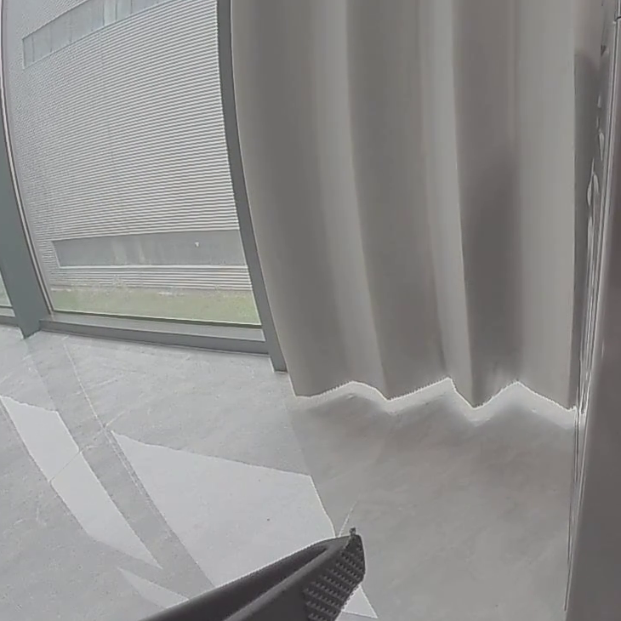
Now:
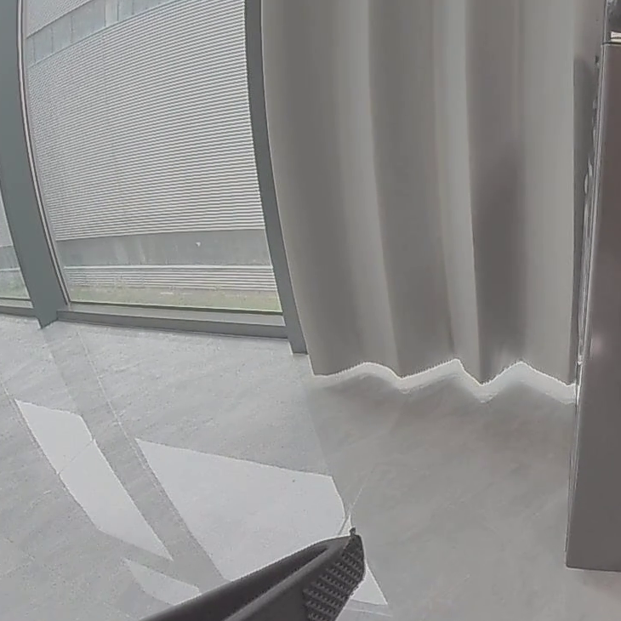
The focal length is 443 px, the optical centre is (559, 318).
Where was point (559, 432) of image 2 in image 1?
[559, 465]
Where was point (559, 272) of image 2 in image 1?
[559, 290]
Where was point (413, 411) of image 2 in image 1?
[401, 439]
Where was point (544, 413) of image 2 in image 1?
[543, 443]
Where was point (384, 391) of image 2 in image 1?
[370, 415]
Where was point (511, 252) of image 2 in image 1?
[506, 267]
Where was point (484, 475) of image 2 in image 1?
[476, 515]
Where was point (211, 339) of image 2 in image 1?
[193, 354]
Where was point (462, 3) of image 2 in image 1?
out of view
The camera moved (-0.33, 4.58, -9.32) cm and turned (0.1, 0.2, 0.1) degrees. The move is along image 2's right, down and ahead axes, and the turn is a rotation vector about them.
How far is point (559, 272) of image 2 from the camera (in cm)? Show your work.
Match in image 1: (559, 290)
Lens distortion: small
With the camera's turn undone = (559, 290) rotated by (-0.1, -0.2, -0.1) degrees = (557, 291)
Parallax in y = 291 - 272 = 19 px
Pixels from centre = 291 - 318 = -27 px
Depth = (focal length * move down - pixels from centre * move ahead) / parallax = (443 * 4.58 - (-27) * (-9.32)) / 19 = (2028.94 - 251.64) / 19 = 1777.3 / 19 = 93.5 cm
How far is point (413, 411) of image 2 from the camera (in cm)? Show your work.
Match in image 1: (401, 439)
Lens distortion: too large to triangulate
Depth: about 100.3 cm
